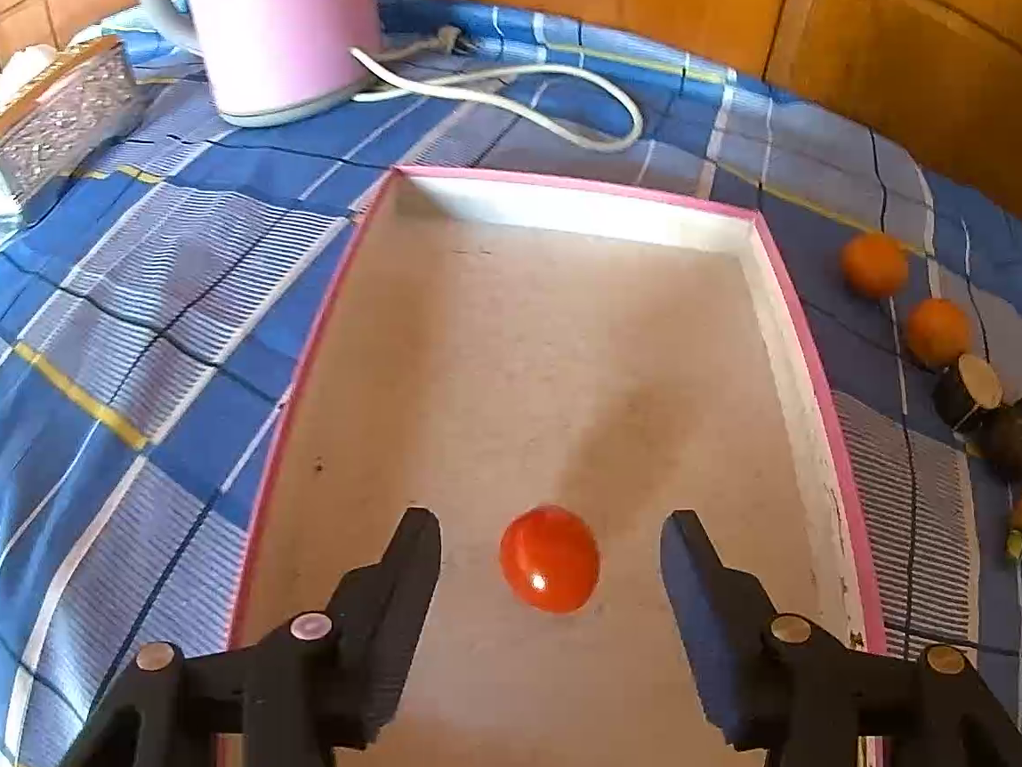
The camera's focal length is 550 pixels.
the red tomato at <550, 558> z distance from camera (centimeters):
14.6
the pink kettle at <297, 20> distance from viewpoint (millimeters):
288
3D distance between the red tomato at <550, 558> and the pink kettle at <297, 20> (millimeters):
370
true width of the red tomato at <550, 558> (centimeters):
2.8
